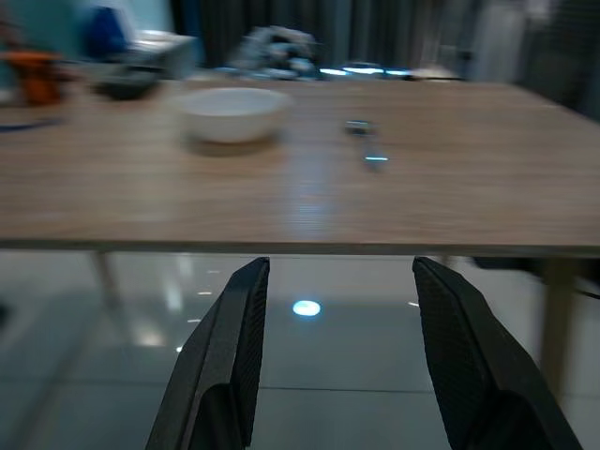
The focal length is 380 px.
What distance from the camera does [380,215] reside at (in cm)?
33.9

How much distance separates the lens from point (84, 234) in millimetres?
321

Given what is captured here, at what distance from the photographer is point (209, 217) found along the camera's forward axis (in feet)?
1.106

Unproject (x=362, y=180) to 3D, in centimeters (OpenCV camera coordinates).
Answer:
(6.6, -3.7, 40.0)

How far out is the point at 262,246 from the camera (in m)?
0.309

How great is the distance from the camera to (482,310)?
83 mm

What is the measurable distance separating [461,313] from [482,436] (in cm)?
2.2

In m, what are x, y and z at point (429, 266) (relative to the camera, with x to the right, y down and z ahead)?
(0.033, 0.013, 0.095)

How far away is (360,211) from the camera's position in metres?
0.346

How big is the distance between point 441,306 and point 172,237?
0.266m

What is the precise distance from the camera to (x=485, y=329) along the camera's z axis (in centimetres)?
7.7

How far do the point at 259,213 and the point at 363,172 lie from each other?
0.138m

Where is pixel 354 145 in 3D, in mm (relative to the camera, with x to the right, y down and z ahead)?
(72, -89, 489)

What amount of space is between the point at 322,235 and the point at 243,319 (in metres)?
0.238

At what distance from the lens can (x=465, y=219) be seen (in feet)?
1.095

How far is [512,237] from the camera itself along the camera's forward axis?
12.30 inches
